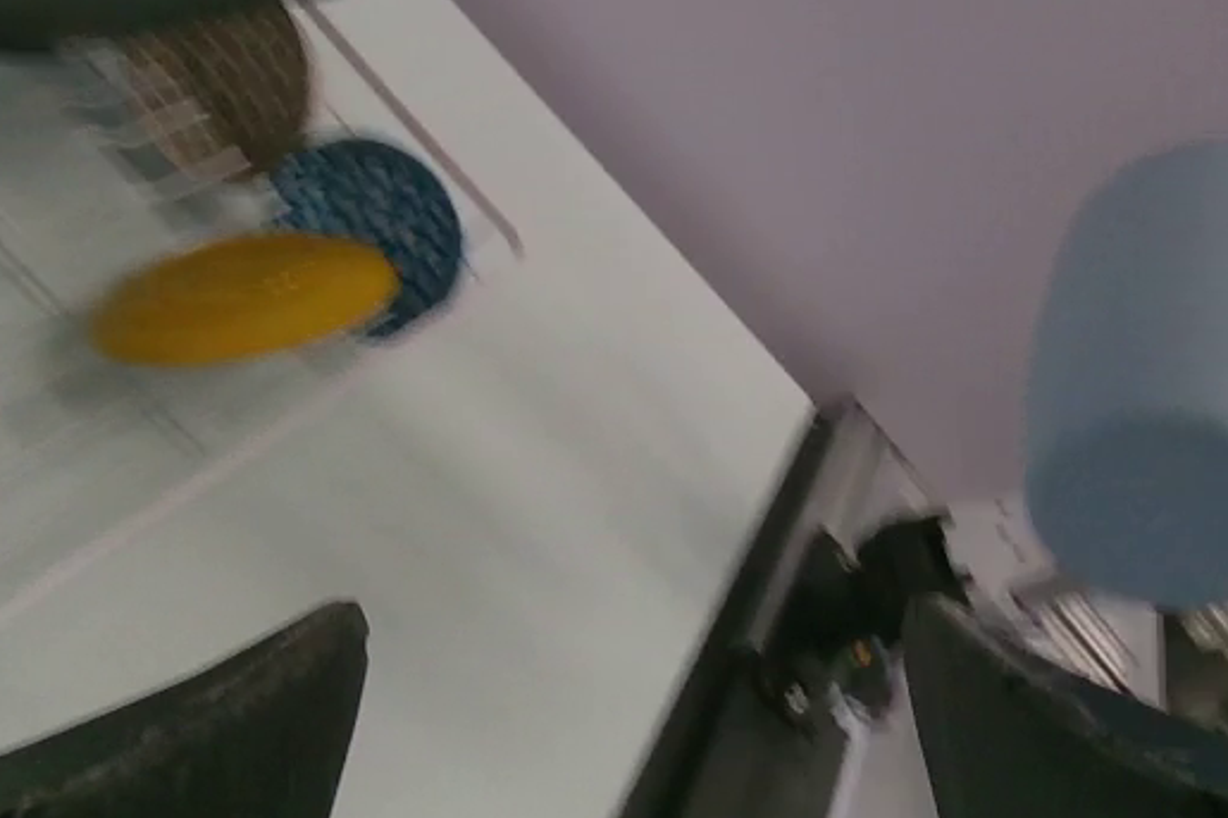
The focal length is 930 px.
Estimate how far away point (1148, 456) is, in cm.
17.8
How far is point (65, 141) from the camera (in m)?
0.510
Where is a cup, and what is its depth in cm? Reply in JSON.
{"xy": [1205, 366], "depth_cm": 17.1}
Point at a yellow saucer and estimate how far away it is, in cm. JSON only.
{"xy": [239, 299], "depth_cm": 42.2}
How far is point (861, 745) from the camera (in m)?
0.741
